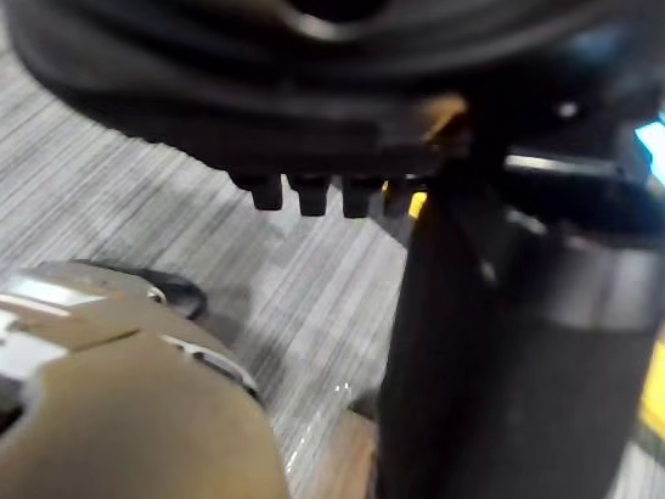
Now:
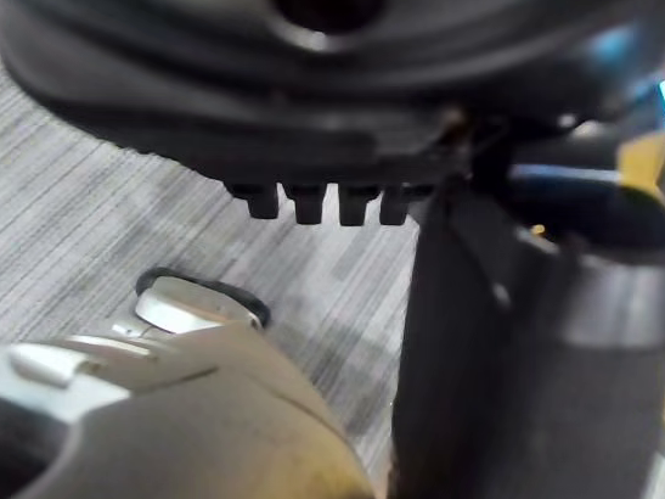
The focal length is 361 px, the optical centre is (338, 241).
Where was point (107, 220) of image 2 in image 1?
[20, 211]
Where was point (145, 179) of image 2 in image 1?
[62, 167]
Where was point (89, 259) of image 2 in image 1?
[0, 252]
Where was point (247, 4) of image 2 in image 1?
moved
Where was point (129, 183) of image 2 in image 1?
[44, 171]
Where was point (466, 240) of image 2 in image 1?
on the gripper
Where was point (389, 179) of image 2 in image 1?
on the gripper
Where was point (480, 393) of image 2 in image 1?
on the gripper
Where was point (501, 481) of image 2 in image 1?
on the gripper
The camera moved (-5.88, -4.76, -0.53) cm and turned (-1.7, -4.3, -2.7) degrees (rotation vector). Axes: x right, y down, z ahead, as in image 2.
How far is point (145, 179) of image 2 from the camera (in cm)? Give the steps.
In image 1: (62, 167)
Lens distortion: small
With the camera's turn undone = (62, 167) rotated by (1.7, 4.3, 2.7) degrees = (105, 148)
Shift in x = 105 - 145 = -40 px
Pixels from centre = 105 - 338 = -233 px
Depth = (focal length * move right - pixels from centre * move ahead) / shift = (361 * (-5.88) - (-233) * (-0.53)) / (-40) = (-2122.68 - 123.49) / (-40) = -2246.17 / (-40) = 56.2 cm
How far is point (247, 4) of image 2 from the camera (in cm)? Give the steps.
In image 1: it moved, so can't triangulate
Depth: about 4.2 cm
